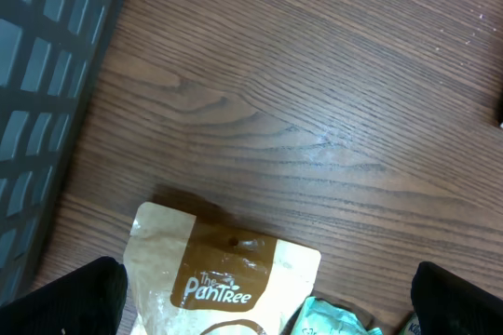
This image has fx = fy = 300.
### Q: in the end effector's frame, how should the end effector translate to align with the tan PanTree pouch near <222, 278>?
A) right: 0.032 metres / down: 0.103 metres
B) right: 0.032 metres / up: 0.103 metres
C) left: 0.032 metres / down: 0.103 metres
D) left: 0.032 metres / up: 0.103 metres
C) left: 0.032 metres / down: 0.103 metres

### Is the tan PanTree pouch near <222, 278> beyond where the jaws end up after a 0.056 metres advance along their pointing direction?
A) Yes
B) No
A) Yes

